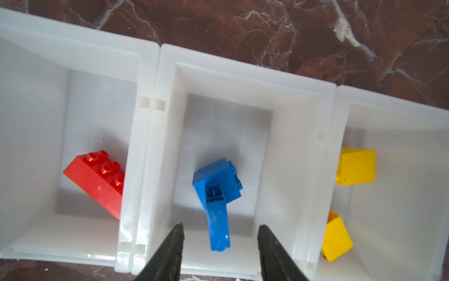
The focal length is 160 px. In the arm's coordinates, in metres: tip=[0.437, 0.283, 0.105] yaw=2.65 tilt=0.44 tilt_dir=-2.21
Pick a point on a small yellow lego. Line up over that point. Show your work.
Small yellow lego: pixel (356, 171)
Spot straight below the gripper: (214, 207)
Error right in the picture ≈ 0.149 m
Error up in the picture ≈ 0.018 m
Picture right, in the arm's axes = (cos(yaw), sin(yaw)) = (cos(2.65), sin(2.65)) = (-0.882, 0.472)
Picture up, in the arm's axes = (-sin(yaw), cos(yaw)) = (-0.472, -0.882)
Move = error right × picture right + error up × picture up = 0.149 × (-0.882, 0.472) + 0.018 × (-0.472, -0.882) = (-0.140, 0.054) m
Goal = tip + move = (0.437, 0.283) + (-0.140, 0.054) = (0.297, 0.337) m
Length of the move = √((-0.140)² + 0.054²) = 0.150 m
Already lined up (within 0.02 m)? 0.150 ≥ 0.02, so no
